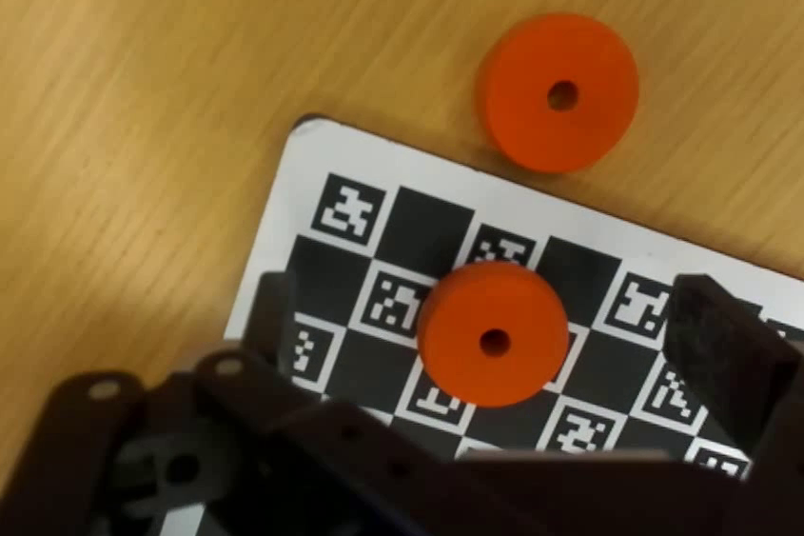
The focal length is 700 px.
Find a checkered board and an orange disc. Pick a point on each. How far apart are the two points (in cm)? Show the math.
Checkered board: at (384, 214), depth ≈ 17.3 cm
Orange disc: at (558, 69), depth ≈ 15.9 cm
Difference in the image plane ≈ 5.1 cm
Depth difference = 17.3 − 15.9 = 1.4 cm
Total distance = √(difference in the image plane² + depth difference²) = √(5.1² + 1.4²) = 5.3 cm
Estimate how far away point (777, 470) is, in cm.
8.5
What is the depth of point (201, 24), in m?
0.165
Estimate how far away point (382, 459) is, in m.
0.087
